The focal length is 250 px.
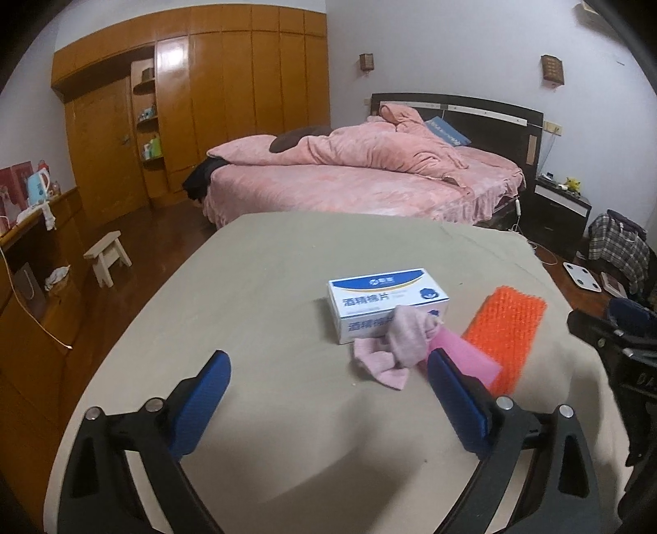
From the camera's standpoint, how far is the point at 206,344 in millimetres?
220

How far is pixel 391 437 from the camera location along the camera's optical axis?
0.147 metres

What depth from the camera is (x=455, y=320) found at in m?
0.234

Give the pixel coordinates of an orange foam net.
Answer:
[507,333]

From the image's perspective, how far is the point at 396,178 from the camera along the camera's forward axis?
0.892 meters

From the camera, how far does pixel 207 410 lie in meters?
0.079

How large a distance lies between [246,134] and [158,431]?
3256 mm

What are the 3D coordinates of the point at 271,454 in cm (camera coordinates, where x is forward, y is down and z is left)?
(13.9, 11.9, 3.9)

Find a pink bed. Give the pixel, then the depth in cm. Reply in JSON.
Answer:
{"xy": [349, 180], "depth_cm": 84.6}

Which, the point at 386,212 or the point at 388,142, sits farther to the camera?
the point at 388,142

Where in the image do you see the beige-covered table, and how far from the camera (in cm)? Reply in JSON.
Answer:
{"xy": [267, 296], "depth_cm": 27.8}

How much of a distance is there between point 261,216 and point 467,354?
1.433 ft

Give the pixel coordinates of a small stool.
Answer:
(107, 255)

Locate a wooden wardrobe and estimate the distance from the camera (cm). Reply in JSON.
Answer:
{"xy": [205, 82], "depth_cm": 190.8}

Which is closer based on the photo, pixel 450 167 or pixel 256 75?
pixel 450 167

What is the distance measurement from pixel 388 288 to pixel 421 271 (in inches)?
1.90

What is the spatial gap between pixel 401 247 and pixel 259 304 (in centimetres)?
21.5

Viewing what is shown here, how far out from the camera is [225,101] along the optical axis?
219.2cm

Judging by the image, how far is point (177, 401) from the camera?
0.221 ft

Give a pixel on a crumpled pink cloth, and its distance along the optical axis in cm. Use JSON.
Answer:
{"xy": [396, 347], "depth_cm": 17.6}

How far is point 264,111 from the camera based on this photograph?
2.545 m

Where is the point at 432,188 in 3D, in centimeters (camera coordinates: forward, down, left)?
(83.3, -33.8, -38.5)

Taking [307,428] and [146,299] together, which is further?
[146,299]
